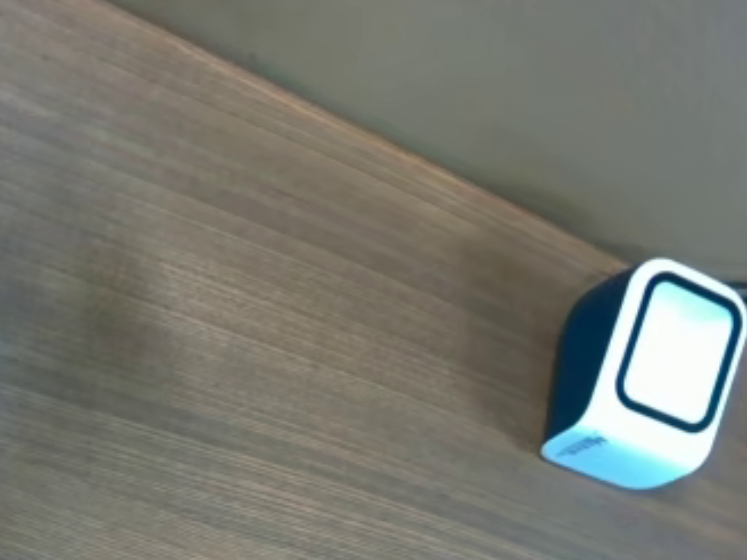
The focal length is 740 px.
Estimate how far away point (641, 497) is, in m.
0.487
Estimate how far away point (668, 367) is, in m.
0.428
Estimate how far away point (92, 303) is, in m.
0.403
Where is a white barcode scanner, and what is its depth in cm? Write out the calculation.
Position in the image: (657, 331)
Endpoints: (609, 480), (677, 263)
Span in pixels = √((677 − 609)² + (480 − 263)²) = 227 px
Physical span ≈ 13.9 cm
Distance from the camera = focal length × physical span ÷ span in pixels = 740 × 13.9 ÷ 227 = 45.3 cm
